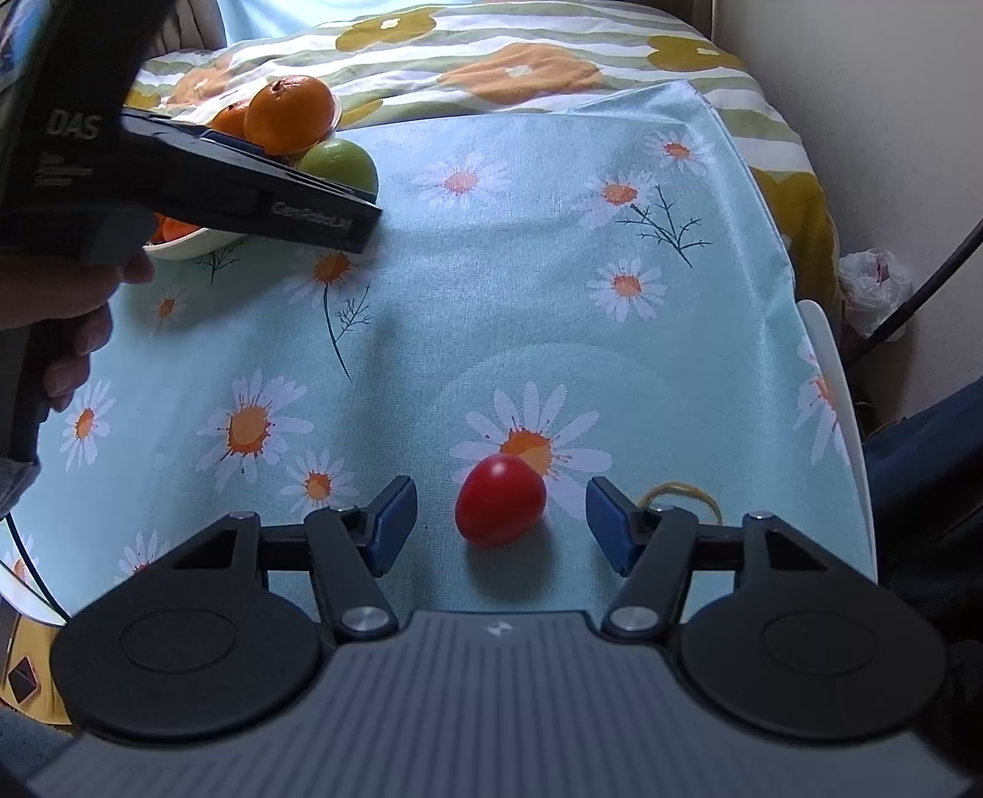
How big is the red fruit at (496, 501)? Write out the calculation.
Actual span ≈ 2.5 cm
Edge pixels: (468, 476), (528, 530)
Apparent span = √((528 − 468)² + (530 − 476)²) = 81 px
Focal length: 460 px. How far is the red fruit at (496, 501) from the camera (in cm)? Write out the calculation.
Distance = focal length × actual span / apparent span = 460 × 2.5 / 81 = 14.2 cm
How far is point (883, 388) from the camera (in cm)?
56.0
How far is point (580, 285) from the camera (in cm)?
22.6
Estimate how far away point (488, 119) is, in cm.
30.9
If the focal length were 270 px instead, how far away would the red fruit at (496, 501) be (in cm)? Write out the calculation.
Distance = focal length × actual span / apparent span = 270 × 2.5 / 81 = 8.3 cm
